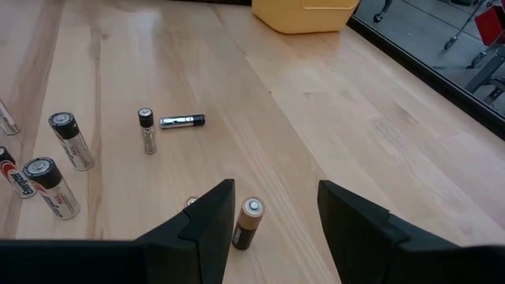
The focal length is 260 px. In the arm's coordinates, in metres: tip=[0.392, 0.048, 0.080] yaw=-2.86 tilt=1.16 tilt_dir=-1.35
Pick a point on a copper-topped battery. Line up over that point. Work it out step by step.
Copper-topped battery: at (248, 222)
Going straight down, the gripper lands at: (252, 267)
Offset right in the picture ≈ -0.007 m
Offset up in the picture ≈ 0.010 m
Picture right, in the arm's axes = (cos(yaw), sin(yaw)) = (cos(-2.86), sin(-2.86)) = (-0.961, -0.278)
Picture up, in the arm's axes = (-sin(yaw), cos(yaw)) = (0.278, -0.961)
Move = offset right · picture right + offset up · picture up = -0.007 · (-0.961, -0.278) + 0.010 · (0.278, -0.961) = (0.010, -0.008) m
New position = tip + move = (0.392, 0.048) + (0.010, -0.008) = (0.402, 0.040) m
Length of the move = √(0.010² + (-0.008)²) = 0.013 m
Lined up already (within 0.02 m)? 0.013 < 0.02, so yes
